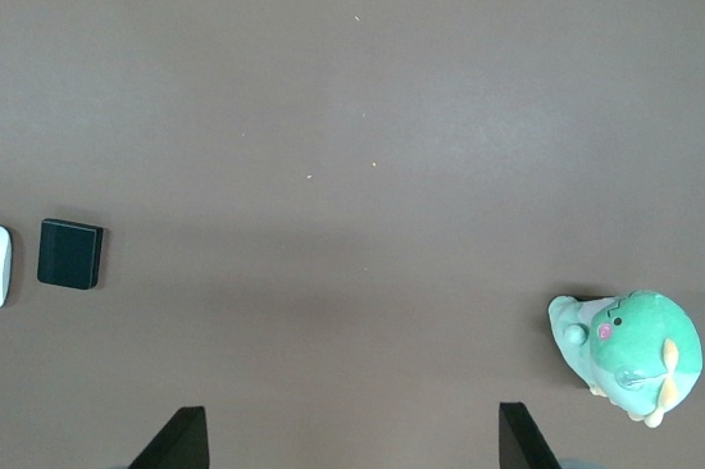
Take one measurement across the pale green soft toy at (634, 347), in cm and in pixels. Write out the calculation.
True size ≈ 14.1 cm
Edge pixels: (588, 301), (684, 397)
Apparent size = √((684 − 588)² + (397 − 301)²) = 136 px
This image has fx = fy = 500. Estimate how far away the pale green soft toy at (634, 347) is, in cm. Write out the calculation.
Distance = focal length × true size ÷ apparent size = 500 × 14.1 ÷ 136 = 51.8 cm
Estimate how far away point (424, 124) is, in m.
0.618
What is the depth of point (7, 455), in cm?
68.9
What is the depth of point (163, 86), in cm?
62.0
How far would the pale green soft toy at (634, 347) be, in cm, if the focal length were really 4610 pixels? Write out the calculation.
Distance = focal length × true size ÷ apparent size = 4610 × 14.1 ÷ 136 = 477.9 cm
